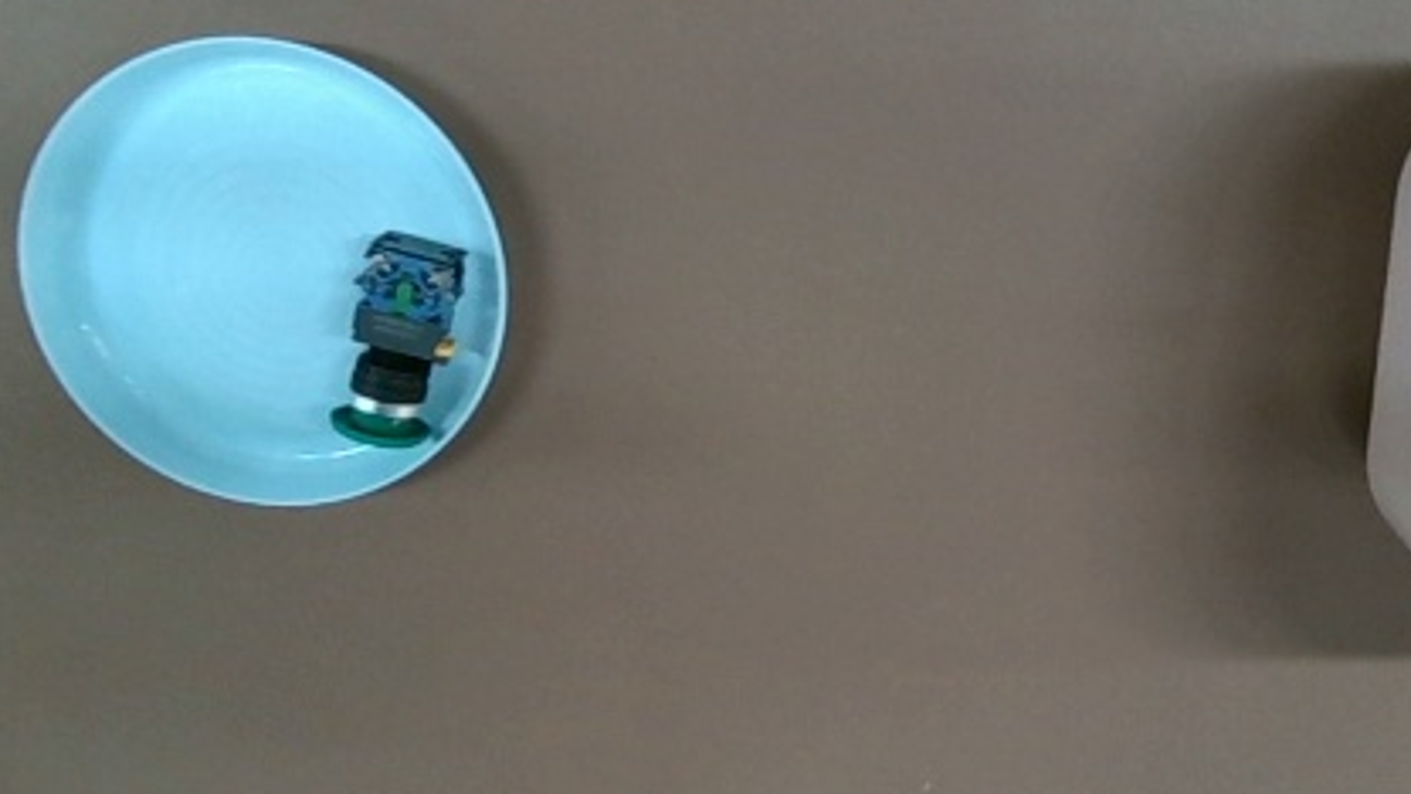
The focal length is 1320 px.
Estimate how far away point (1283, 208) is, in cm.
51.3
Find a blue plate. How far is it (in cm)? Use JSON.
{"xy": [171, 296], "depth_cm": 51.5}
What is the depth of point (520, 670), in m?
0.566
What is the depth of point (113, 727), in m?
0.573
